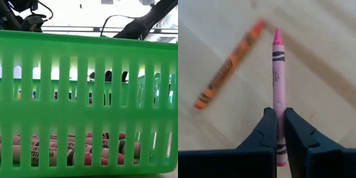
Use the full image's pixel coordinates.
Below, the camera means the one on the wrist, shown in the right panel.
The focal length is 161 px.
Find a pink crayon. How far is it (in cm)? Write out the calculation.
Pixel: (277, 74)
Edge pixels: (277, 28), (281, 166)
Apparent size = √((281 − 277)² + (166 − 28)²) = 138 px
Physical size ≈ 9.2 cm
Distance from the camera = focal length × physical size ÷ apparent size = 161 × 9.2 ÷ 138 = 10.7 cm
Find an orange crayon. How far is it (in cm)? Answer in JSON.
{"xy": [228, 64], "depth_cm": 13.2}
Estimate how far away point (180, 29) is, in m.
0.139
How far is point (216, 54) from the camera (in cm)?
13.5
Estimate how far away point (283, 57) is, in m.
0.107
